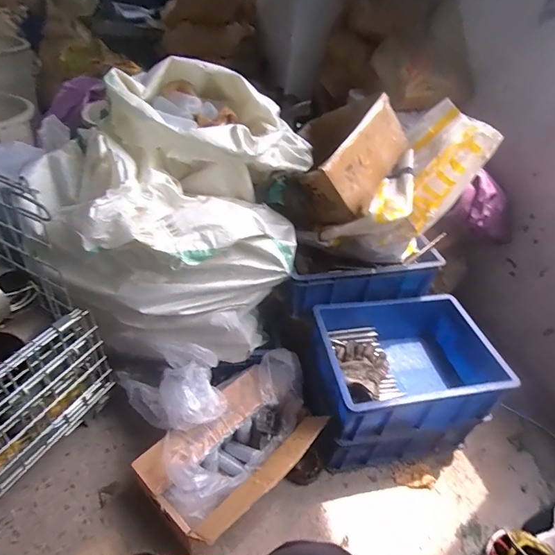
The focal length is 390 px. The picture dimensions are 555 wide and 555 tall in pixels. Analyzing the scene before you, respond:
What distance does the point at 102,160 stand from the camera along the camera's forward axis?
0.740m

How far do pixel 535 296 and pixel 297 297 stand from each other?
2.466 feet

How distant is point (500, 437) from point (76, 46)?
2.495m

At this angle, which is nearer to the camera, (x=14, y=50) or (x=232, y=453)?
(x=232, y=453)

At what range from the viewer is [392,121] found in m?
0.931

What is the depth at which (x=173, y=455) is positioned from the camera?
0.835 metres

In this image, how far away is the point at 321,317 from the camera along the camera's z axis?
956mm

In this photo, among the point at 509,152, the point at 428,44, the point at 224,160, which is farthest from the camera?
the point at 428,44

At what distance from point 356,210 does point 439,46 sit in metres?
0.978

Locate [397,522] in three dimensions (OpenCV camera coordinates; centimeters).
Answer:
(26.7, 54.6, 87.6)

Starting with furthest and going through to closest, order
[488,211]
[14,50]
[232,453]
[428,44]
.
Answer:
[14,50], [428,44], [488,211], [232,453]

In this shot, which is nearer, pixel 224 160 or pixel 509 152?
pixel 224 160

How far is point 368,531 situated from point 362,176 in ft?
2.558

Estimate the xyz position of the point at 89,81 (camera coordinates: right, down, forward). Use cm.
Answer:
(-66.0, -68.7, 137.5)

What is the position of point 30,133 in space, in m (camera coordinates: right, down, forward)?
(-0.719, -0.419, 1.146)

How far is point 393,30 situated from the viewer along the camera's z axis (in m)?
1.447

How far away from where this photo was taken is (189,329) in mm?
865

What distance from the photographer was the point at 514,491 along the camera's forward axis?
961 mm

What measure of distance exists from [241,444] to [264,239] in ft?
1.634

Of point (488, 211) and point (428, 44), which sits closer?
point (488, 211)

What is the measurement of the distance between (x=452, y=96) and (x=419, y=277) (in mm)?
711

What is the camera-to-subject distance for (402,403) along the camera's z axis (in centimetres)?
79.8

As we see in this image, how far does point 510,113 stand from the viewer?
3.835 ft
